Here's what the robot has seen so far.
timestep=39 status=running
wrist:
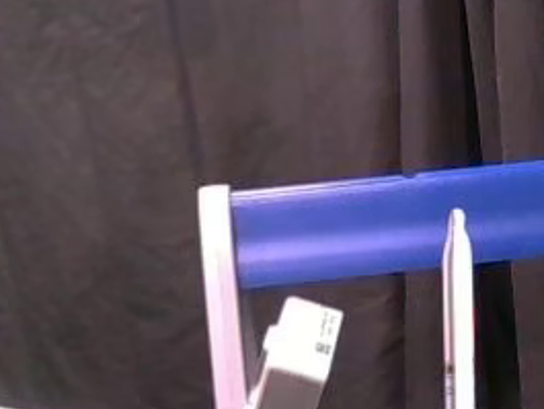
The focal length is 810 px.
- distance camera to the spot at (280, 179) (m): 1.27
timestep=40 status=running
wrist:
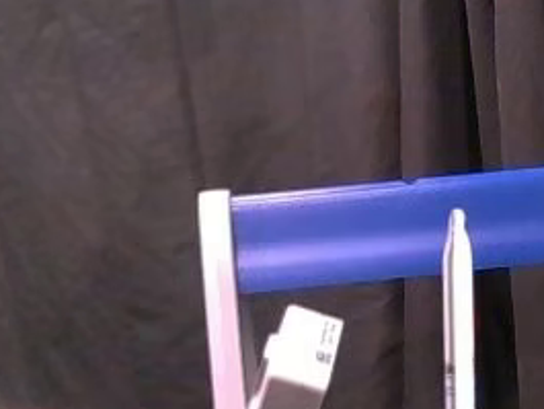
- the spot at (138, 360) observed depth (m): 1.38
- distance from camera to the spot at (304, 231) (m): 0.57
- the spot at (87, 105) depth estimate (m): 1.35
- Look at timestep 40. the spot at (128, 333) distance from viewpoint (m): 1.38
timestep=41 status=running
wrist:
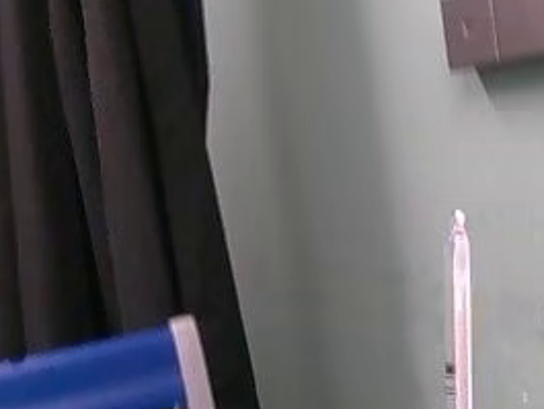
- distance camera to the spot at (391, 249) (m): 1.16
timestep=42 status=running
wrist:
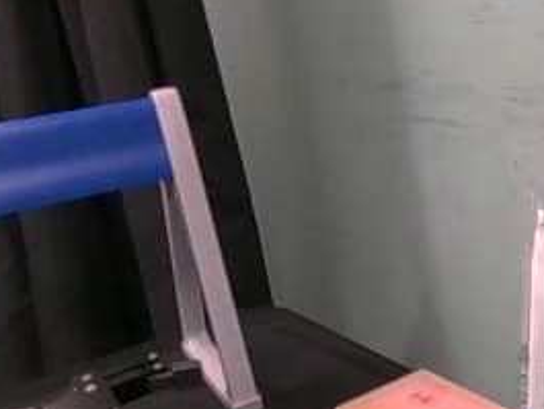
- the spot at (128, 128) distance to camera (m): 0.69
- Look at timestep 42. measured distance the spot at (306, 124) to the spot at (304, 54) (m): 0.12
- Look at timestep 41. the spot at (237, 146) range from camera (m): 1.56
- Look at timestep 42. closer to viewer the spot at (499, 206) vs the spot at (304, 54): spot at (499, 206)
